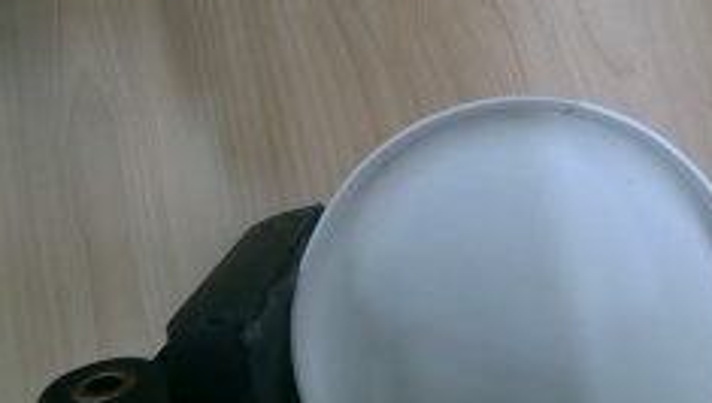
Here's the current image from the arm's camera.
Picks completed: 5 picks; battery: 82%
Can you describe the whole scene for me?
A pale wood-grain surface fills the background. A round, whitish object with a thin rim takes up the lower right and is partly cut off by the frame. Beside it at the lower left is a black part with a ring-lined hole.
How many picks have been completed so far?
5 picks have been completed.
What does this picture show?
It shows a smooth, round white object with a raised rim next to a black part, over a light wood-grain surface.
Can you tell how far the spot located at (525, 295) is from the camera? Report lengths in m. Roughly is fine. Tell me briefly.
It's roughly 0.08 metres from the lens.
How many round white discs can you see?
Just one.
